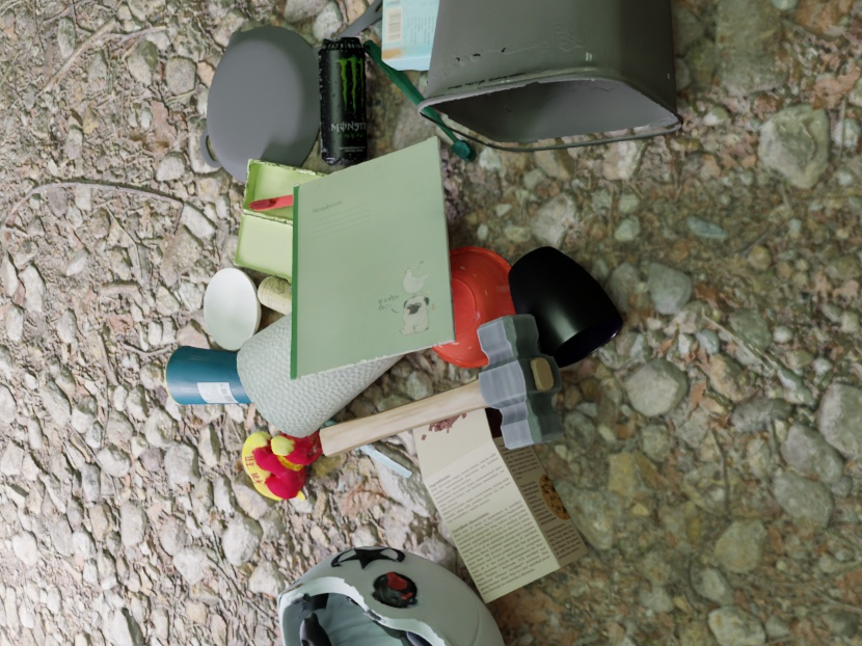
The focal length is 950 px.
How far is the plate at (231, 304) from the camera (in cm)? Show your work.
Edges: (231, 267), (231, 351)
Actual size across the line of sight ≈ 10.7 cm
Size in pixels = 351 - 267 = 84 px
Depth = focal length · actual size / size in pixels = 950 · 10.7 / 84 = 121.0 cm
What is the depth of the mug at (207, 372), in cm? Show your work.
Edges: (165, 377), (239, 377)
Actual size across the line of sight ≈ 9.5 cm
Size in pixels = 239 - 165 = 74 px
Depth = focal length · actual size / size in pixels = 950 · 9.5 / 74 = 122.0 cm
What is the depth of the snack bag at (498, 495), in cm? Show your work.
Edges: (452, 418), (537, 580)
Actual size across the line of sight ≈ 18.7 cm
Size in pixels = √((537 - 452)² + (580 - 418)²) = 183 px
Depth = focal length · actual size / size in pixels = 950 · 18.7 / 183 = 97.1 cm
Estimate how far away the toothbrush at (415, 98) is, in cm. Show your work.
Edges: (363, 42), (473, 160)
Actual size across the line of sight ≈ 17.4 cm
Size in pixels = √((473 - 363)² + (160 - 42)²) = 161 px
Depth = focal length · actual size / size in pixels = 950 · 17.4 / 161 = 102.7 cm
